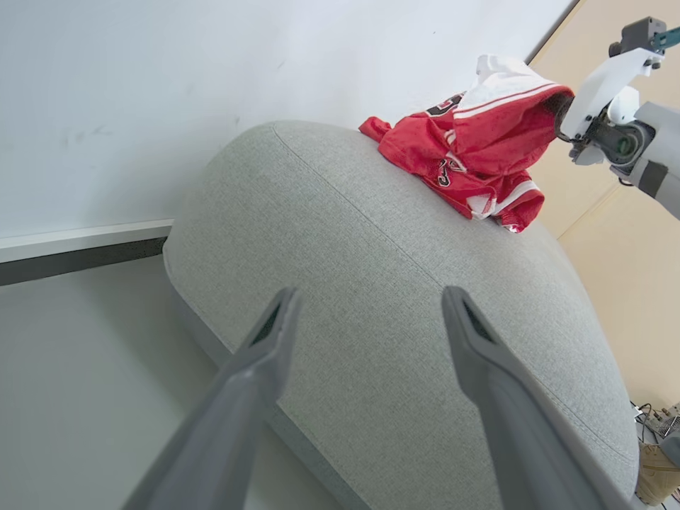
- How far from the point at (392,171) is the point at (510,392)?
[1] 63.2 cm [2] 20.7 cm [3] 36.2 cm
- [3] 36.2 cm
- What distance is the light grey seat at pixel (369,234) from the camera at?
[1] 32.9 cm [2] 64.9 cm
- [1] 32.9 cm
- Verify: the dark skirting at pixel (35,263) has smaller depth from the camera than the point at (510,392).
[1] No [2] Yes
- [1] No
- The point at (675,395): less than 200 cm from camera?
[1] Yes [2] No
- [1] Yes
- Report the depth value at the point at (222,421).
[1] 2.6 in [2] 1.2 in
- [1] 2.6 in
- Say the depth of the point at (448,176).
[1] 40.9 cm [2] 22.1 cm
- [1] 40.9 cm
